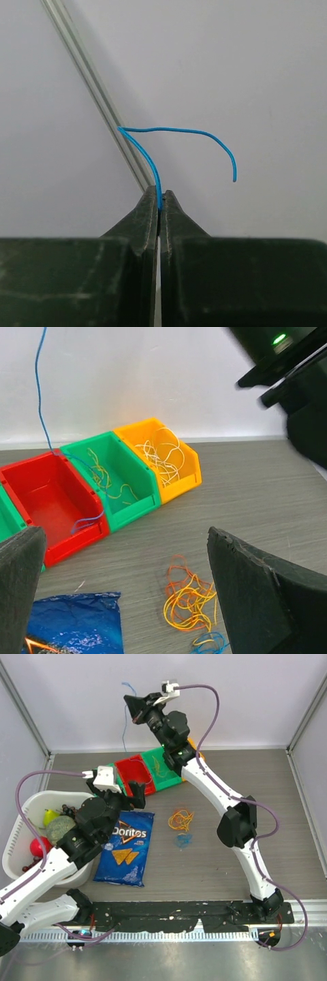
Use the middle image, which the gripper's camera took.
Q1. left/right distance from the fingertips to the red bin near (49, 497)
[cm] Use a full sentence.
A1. In the left-right direction, the red bin near (49, 497) is displaced from the claw by 15.4 centimeters to the left.

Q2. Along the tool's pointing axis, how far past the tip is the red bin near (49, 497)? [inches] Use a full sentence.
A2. Measured along the approach axis, the fingertips are short of the red bin near (49, 497) by 10.7 inches.

